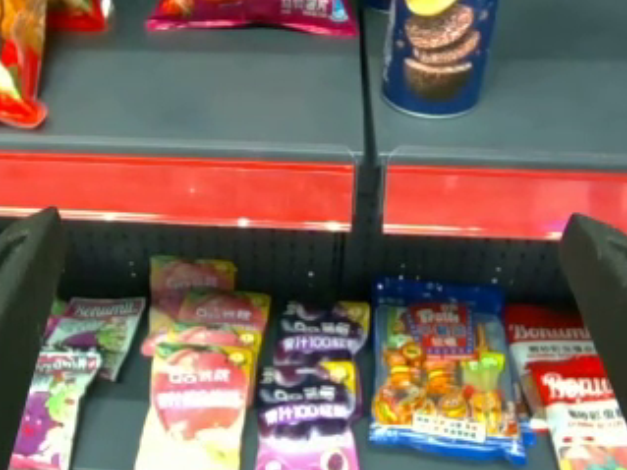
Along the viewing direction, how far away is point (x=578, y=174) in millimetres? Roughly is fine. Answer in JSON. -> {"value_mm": 386}
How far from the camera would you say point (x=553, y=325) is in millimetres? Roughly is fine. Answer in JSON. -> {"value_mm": 810}
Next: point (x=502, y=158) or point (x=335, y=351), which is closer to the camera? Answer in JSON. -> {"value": "point (x=502, y=158)"}
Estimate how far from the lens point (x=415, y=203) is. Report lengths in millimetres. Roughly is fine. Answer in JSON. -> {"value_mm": 392}
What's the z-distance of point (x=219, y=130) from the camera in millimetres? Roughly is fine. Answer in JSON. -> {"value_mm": 407}
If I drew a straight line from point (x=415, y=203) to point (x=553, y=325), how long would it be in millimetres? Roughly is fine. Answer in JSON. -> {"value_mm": 495}
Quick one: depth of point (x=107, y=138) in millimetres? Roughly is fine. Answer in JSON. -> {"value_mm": 395}
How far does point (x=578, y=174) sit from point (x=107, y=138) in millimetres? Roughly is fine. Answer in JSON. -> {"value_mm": 281}
